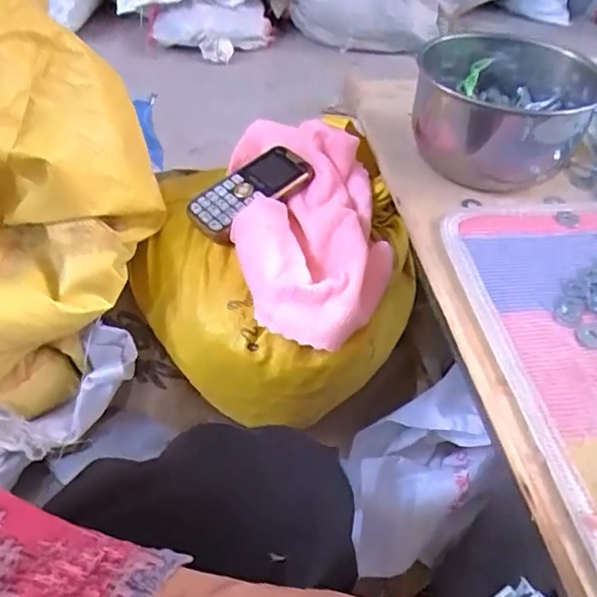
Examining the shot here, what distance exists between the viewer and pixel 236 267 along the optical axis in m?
0.524

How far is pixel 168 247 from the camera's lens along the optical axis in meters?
0.555

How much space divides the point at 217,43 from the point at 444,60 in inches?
43.40

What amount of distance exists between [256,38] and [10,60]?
1.433m

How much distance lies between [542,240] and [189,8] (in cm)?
161.8

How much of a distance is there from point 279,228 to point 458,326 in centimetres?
19.3

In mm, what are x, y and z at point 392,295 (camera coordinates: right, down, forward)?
(89, -3, 541)

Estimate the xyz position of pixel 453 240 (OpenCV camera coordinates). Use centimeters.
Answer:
(12.8, -4.8, 46.7)

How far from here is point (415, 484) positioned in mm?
606

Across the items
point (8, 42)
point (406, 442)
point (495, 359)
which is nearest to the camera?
point (495, 359)

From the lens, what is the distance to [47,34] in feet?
1.486

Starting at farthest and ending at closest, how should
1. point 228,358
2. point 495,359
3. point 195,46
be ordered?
point 195,46 > point 228,358 > point 495,359

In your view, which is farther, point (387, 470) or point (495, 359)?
point (387, 470)

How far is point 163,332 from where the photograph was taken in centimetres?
56.7

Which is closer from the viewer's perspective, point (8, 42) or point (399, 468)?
point (8, 42)

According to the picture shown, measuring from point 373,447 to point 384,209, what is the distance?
25.9 cm

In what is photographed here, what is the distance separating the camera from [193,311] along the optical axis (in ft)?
1.714

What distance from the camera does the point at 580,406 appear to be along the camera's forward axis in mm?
356

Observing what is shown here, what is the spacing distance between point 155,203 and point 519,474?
406mm

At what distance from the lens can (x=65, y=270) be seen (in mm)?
490

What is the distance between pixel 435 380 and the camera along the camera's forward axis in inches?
23.73

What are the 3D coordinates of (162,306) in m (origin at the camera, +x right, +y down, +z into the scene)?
(-0.133, 0.008, 0.555)

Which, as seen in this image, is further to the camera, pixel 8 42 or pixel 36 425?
pixel 36 425
